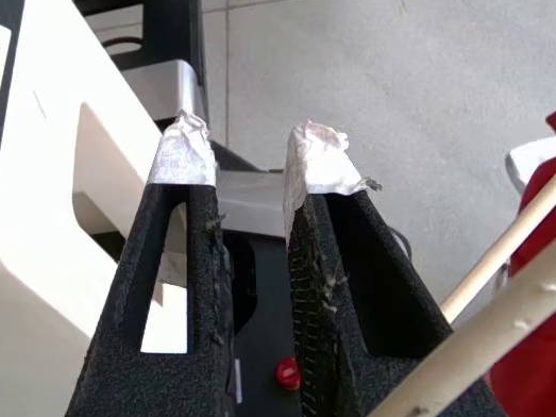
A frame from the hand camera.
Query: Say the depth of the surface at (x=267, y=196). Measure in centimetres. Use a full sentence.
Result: The depth of the surface at (x=267, y=196) is 74.7 cm.
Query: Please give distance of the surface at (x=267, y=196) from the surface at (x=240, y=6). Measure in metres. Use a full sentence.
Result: The surface at (x=240, y=6) lies at a distance from the surface at (x=267, y=196) of about 0.581 m.
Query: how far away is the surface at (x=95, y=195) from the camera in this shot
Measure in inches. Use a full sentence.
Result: From where the picture was taken, the surface at (x=95, y=195) is about 15.2 in away.
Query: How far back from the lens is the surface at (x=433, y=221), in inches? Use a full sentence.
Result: The surface at (x=433, y=221) appears at a camera distance of 38.3 in.
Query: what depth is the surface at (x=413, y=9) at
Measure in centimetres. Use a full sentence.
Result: Along the camera's viewing axis, the surface at (x=413, y=9) is 113.8 cm out.
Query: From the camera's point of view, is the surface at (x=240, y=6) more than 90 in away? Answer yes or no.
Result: no
